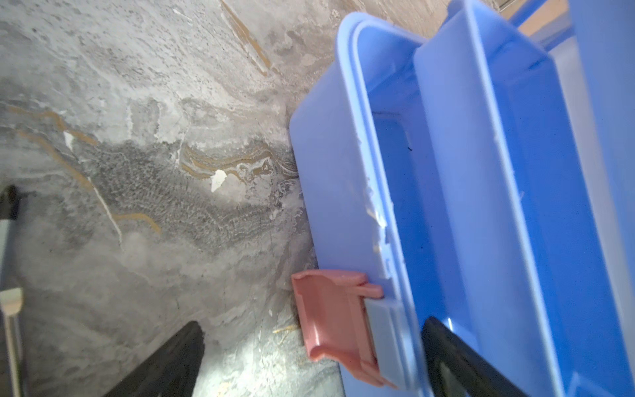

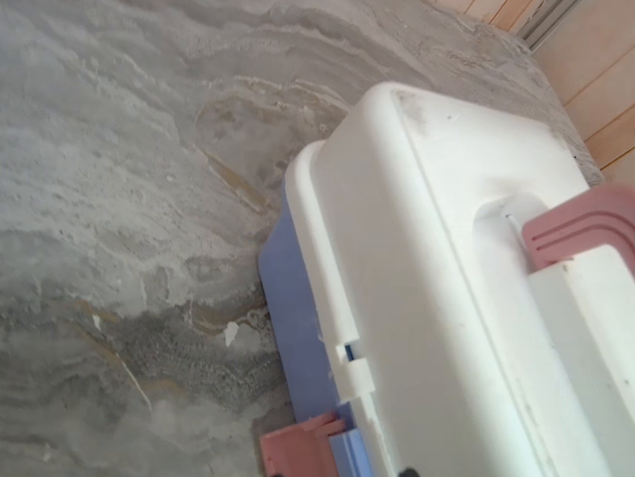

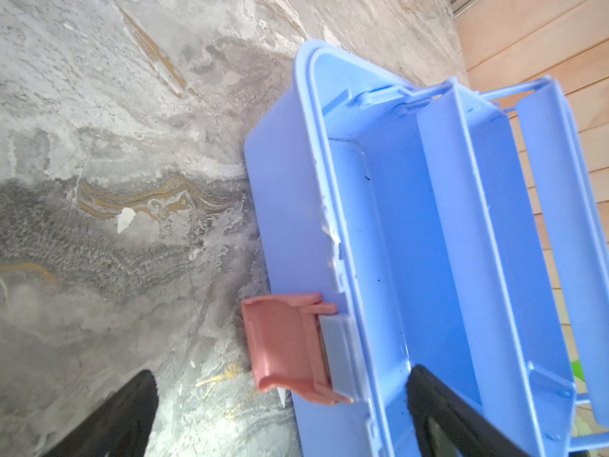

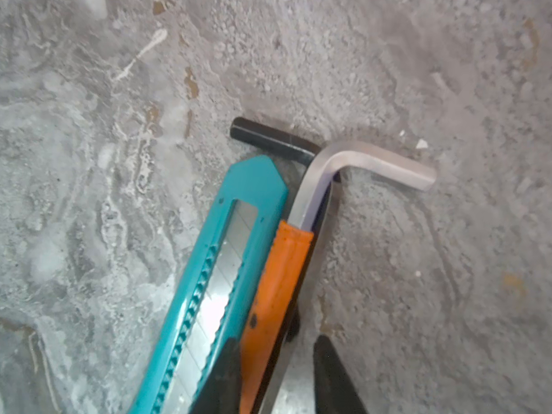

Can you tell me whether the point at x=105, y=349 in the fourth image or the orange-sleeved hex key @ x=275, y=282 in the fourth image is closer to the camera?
The orange-sleeved hex key @ x=275, y=282 in the fourth image
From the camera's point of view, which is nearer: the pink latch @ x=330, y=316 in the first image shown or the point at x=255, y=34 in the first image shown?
The pink latch @ x=330, y=316 in the first image shown
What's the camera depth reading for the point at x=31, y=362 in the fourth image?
0.134 metres
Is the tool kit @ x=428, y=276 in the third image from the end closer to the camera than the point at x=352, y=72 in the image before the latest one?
Yep
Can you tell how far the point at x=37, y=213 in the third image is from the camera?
0.101 metres
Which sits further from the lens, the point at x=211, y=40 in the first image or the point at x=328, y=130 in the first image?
The point at x=211, y=40 in the first image
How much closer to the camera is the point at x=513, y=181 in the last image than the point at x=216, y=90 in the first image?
0.034 metres
